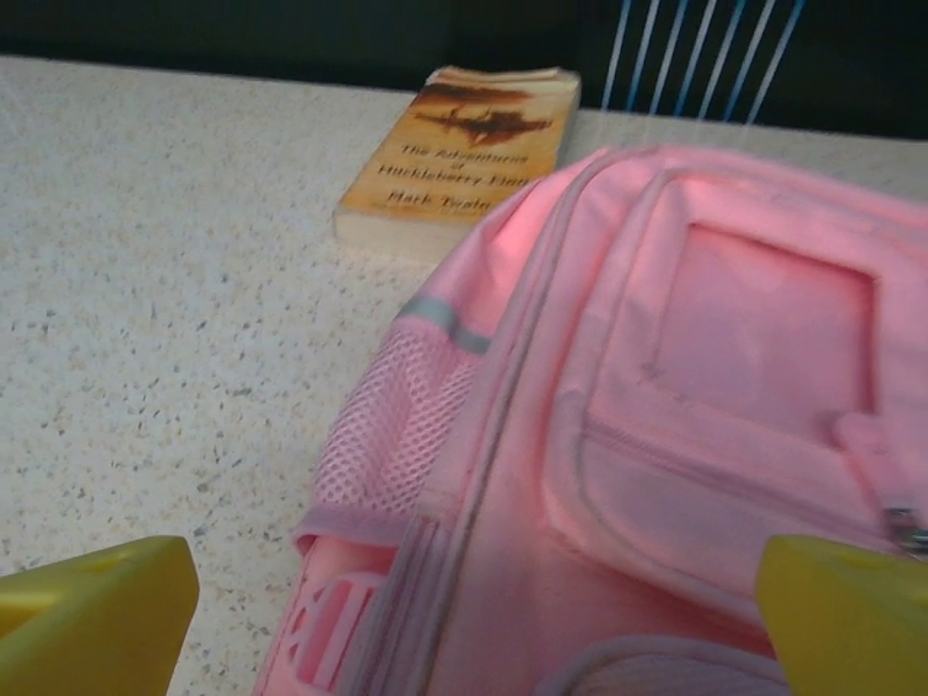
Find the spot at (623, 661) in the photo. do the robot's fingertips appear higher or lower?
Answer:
Higher.
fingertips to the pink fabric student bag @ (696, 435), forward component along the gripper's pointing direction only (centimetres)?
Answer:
Approximately 6 centimetres.
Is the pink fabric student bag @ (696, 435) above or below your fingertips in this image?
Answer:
Above.
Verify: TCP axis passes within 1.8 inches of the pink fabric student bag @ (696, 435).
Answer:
No
